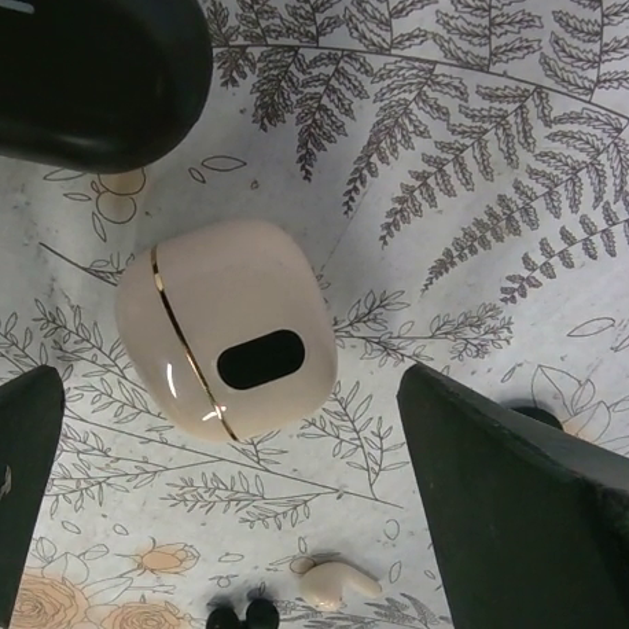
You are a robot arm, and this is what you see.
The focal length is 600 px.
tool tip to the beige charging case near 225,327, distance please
3.0 centimetres

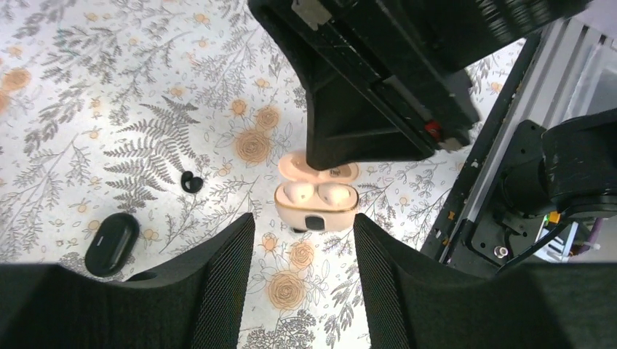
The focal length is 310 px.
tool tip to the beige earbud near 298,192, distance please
4.5 centimetres

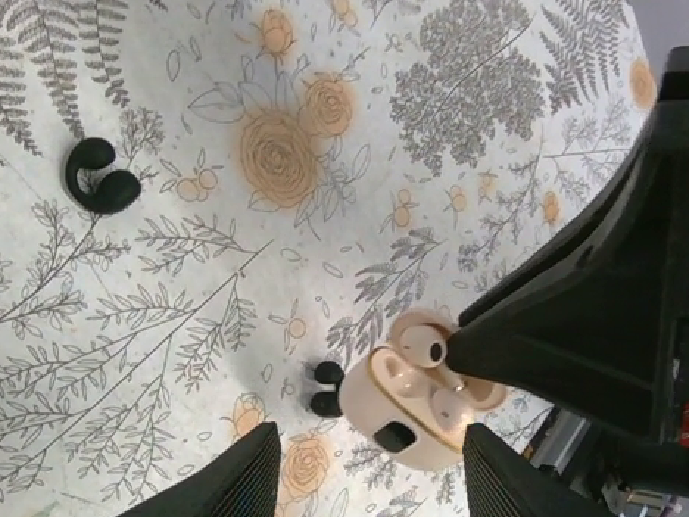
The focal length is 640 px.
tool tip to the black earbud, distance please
14.5 centimetres

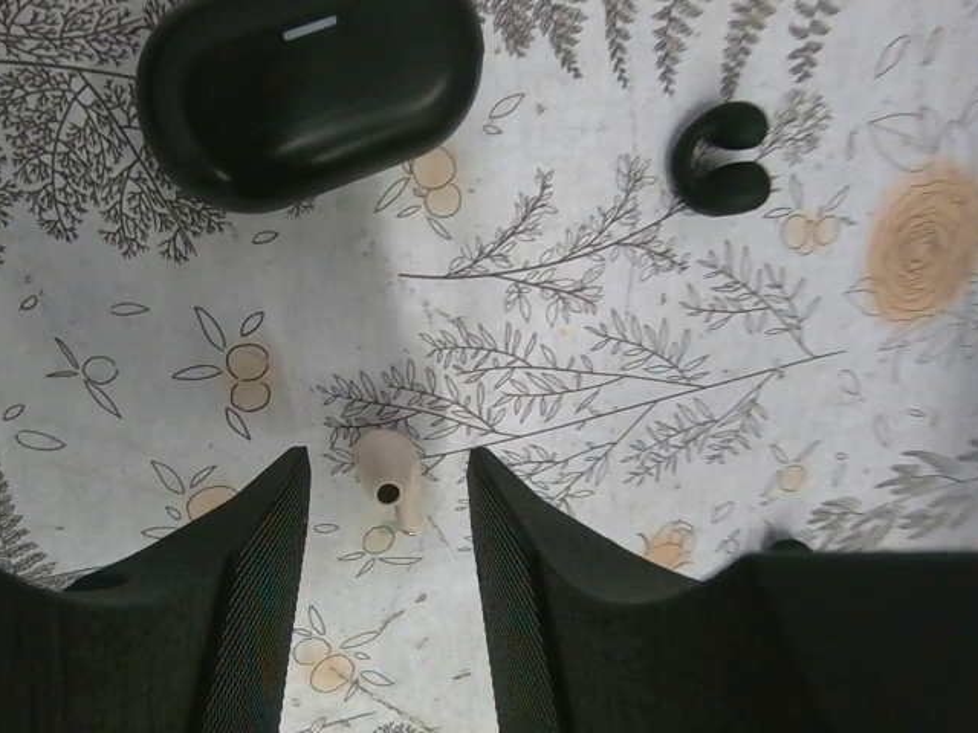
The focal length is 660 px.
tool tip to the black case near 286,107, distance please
7.6 centimetres

